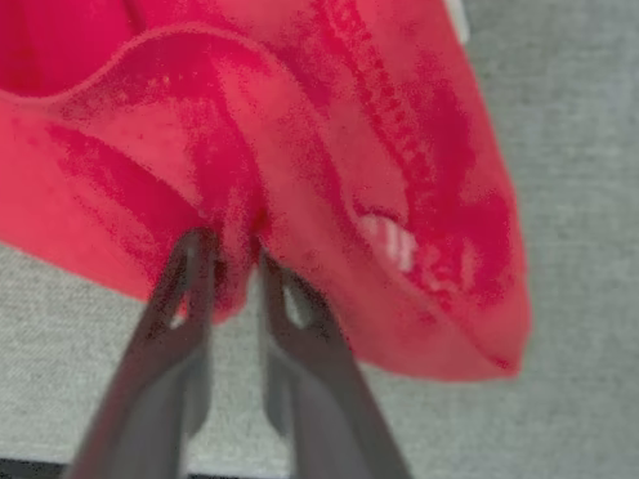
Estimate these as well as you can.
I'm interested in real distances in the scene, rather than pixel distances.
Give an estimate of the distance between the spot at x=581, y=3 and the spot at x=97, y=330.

0.115 m.

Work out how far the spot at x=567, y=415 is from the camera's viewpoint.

0.134 m.

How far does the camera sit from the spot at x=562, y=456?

0.137 m.

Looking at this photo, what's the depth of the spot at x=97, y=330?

0.134 m.

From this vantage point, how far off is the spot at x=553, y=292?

0.129 m.

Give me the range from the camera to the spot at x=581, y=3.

0.116 m.

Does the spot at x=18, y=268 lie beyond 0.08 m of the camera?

Yep.

